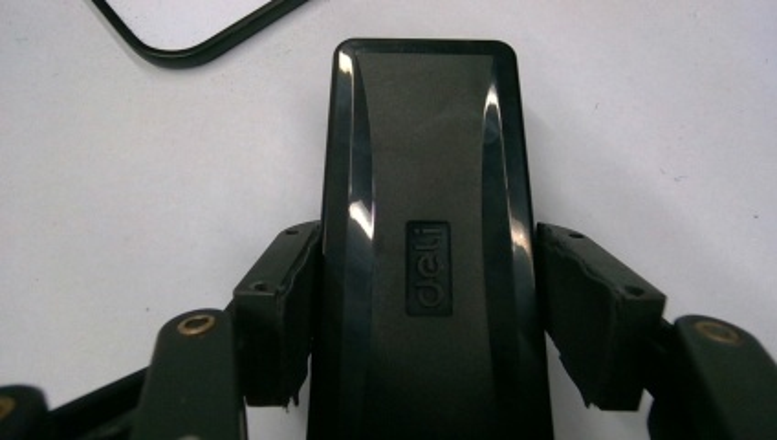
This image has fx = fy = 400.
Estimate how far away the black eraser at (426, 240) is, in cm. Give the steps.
Physical span ≈ 4.2 cm
Edges: (323, 240), (530, 240)
Apparent span = 530 - 323 = 207 px
Depth = focal length · physical span / apparent span = 400 · 4.2 / 207 = 8.1 cm
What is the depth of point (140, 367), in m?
0.106
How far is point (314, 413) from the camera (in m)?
0.074
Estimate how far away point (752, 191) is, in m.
0.126
